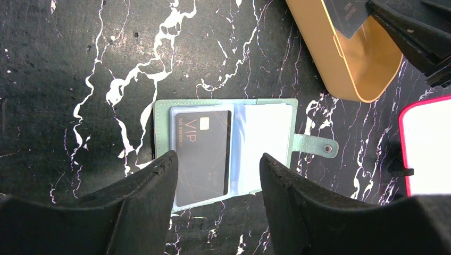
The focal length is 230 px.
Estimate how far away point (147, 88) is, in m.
0.182
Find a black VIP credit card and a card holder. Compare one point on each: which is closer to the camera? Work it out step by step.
Black VIP credit card: pixel (201, 130), depth ≈ 20.0 cm
Card holder: pixel (259, 134), depth ≈ 23.2 cm
Comparison: 20.0 < 23.2
Closer: black VIP credit card
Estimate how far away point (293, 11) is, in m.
0.221
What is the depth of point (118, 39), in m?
0.164
